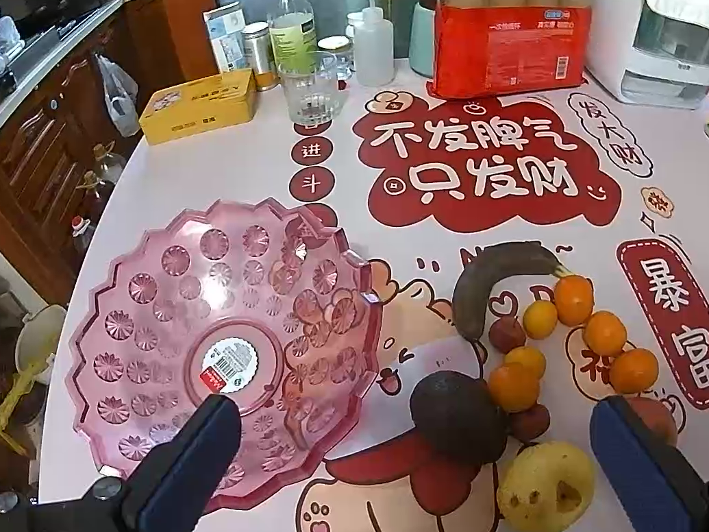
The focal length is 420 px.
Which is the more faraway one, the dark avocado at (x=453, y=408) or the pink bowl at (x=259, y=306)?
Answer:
The pink bowl
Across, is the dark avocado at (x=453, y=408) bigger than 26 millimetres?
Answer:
Yes
